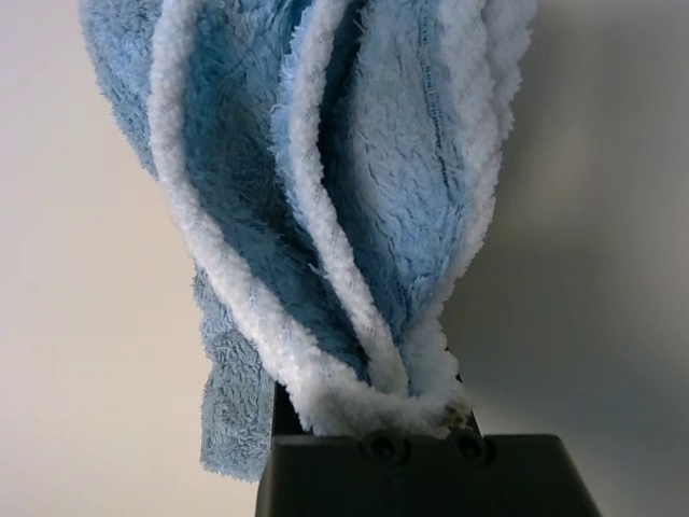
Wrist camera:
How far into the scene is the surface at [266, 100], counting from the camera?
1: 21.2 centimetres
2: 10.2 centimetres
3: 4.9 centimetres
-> 2
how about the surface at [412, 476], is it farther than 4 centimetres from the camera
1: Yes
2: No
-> 1
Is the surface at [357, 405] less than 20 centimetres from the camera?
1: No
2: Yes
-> 2
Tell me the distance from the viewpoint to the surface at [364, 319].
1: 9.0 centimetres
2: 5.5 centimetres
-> 1
